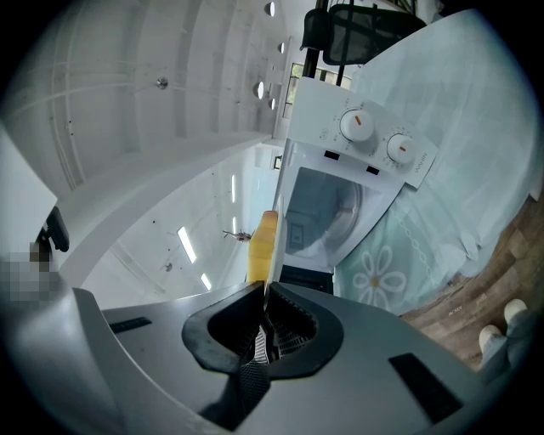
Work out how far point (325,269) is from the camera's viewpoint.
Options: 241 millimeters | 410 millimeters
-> 410 millimeters
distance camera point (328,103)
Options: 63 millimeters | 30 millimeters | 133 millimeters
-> 133 millimeters
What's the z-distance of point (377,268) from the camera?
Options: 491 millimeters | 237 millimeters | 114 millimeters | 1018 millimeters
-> 237 millimeters
